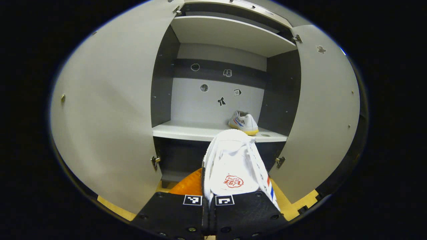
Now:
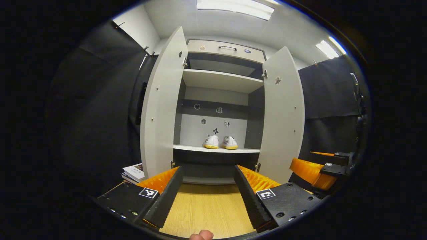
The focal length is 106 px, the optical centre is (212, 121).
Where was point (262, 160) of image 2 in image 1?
[288, 152]
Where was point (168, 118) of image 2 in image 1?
[134, 84]
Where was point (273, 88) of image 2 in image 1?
[313, 57]
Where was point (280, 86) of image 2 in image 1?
[325, 58]
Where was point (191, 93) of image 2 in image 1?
[187, 50]
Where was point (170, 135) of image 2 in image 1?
[145, 116]
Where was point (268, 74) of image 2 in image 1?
[303, 39]
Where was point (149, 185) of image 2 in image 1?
on the gripper
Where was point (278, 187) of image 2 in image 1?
on the gripper
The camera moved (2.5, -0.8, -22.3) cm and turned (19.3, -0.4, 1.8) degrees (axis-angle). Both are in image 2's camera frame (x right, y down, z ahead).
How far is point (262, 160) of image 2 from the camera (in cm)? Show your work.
Same point in image 1: (288, 152)
Lens distortion: too large to triangulate
Depth by eye ≈ 48.0 cm
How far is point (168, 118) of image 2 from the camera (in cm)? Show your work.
Same point in image 1: (134, 84)
Lens distortion: too large to triangulate
Depth by eye ≈ 38.8 cm
